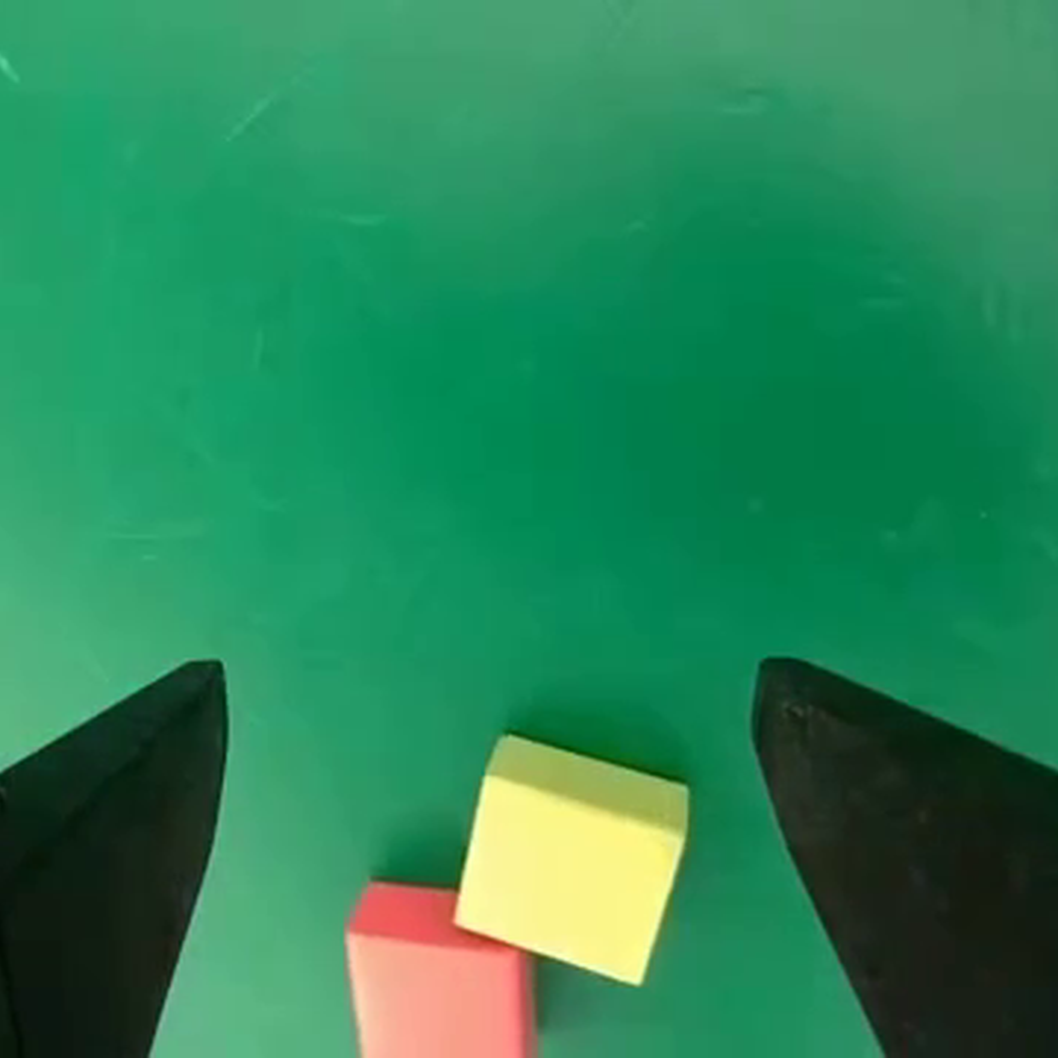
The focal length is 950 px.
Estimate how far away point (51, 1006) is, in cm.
6.5
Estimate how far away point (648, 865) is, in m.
0.146
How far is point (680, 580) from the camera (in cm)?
14.3
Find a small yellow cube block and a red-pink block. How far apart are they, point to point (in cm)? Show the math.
Small yellow cube block: pixel (571, 853), depth ~ 14.7 cm
Red-pink block: pixel (439, 965), depth ~ 16.3 cm
Gap across the image ~ 3.2 cm
Depth gap = 16.3 - 14.7 = 1.6 cm
Straight-line distance = sqrt(gap across the image**2 + depth gap**2) = sqrt(3.2**2 + 1.6**2) = 3.6 cm
